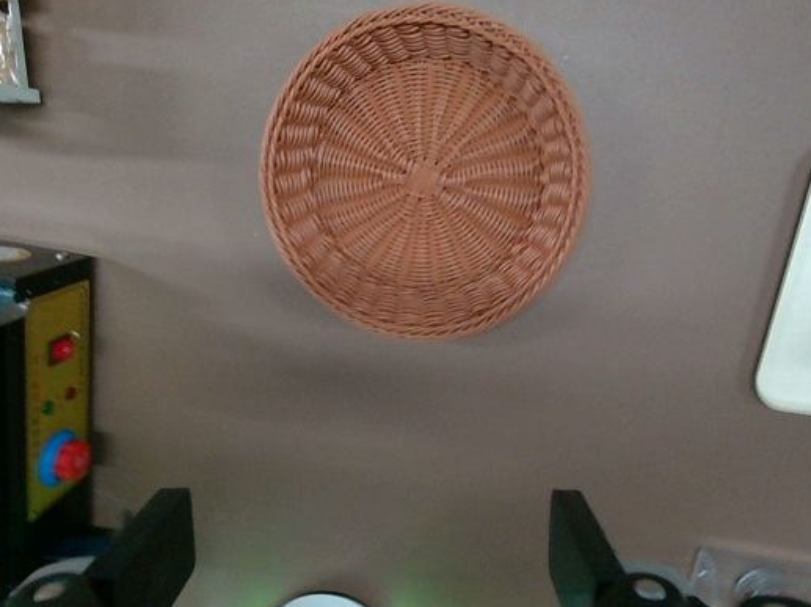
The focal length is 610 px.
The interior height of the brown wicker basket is 0.046 metres.
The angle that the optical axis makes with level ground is 74°.
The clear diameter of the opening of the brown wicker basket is 0.275 metres.
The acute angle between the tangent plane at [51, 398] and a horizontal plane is 87°.
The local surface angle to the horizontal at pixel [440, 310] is 52°.
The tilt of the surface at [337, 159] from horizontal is 2°.
